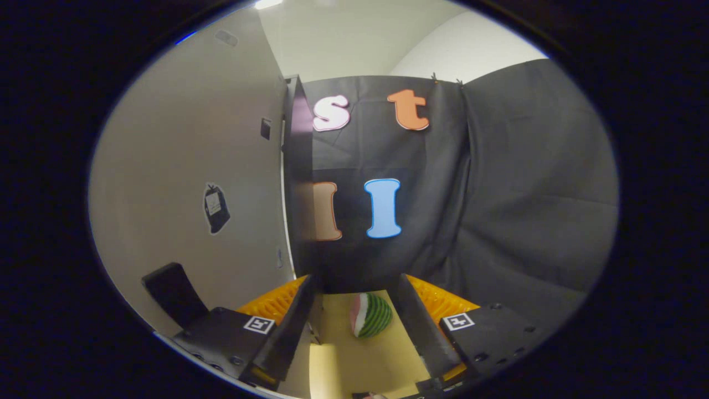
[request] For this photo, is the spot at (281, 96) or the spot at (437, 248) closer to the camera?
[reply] the spot at (281, 96)
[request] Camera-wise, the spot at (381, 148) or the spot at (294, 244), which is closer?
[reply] the spot at (294, 244)
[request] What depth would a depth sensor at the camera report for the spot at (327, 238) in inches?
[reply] 34.1 inches
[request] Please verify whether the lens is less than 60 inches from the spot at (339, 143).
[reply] yes
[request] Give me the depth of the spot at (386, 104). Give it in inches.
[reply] 29.2 inches
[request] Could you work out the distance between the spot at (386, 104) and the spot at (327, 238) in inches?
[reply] 31.7 inches
